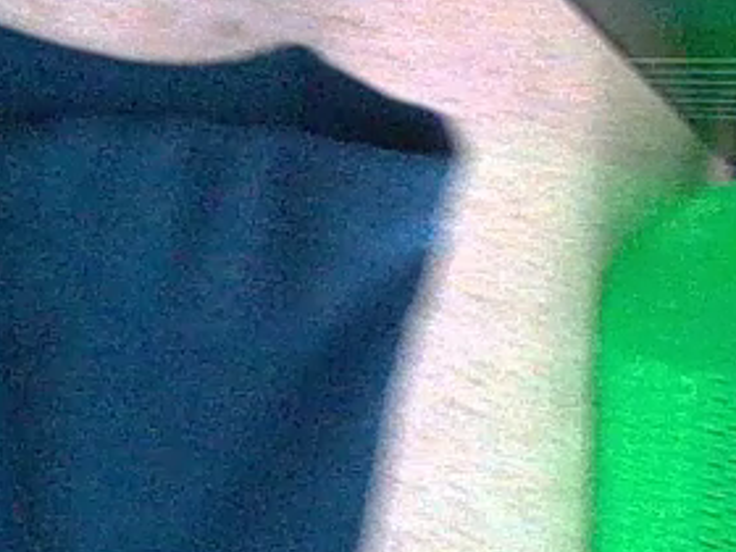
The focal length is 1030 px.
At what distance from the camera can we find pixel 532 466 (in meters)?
0.381

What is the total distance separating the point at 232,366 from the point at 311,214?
3.2 centimetres

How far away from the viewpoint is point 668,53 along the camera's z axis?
40.7cm

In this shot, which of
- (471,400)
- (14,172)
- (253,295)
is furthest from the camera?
(471,400)

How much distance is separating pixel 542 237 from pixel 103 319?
0.730 feet

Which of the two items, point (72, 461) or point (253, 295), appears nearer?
point (72, 461)

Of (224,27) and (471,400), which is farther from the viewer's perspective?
(471,400)

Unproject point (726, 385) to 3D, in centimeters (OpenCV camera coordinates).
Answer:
(13.8, 4.2, 38.1)

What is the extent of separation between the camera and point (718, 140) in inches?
22.43

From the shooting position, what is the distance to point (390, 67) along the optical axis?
253mm

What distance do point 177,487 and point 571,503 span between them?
279mm

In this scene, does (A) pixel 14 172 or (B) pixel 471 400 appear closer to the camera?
(A) pixel 14 172

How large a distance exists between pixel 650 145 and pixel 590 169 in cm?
9.0

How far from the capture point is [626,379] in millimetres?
418

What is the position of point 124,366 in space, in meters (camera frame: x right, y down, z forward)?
(-0.039, 0.015, 0.173)

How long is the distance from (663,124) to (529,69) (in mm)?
182

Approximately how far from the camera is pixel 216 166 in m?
0.181

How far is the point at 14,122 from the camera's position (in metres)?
0.157

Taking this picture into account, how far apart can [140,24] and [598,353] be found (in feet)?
0.966

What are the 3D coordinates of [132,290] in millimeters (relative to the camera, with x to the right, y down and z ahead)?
(-38, 2, 172)

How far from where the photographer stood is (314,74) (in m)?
0.215

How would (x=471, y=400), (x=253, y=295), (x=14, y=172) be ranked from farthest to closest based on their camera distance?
(x=471, y=400) > (x=253, y=295) > (x=14, y=172)

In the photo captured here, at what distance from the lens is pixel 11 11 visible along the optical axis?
0.155 metres
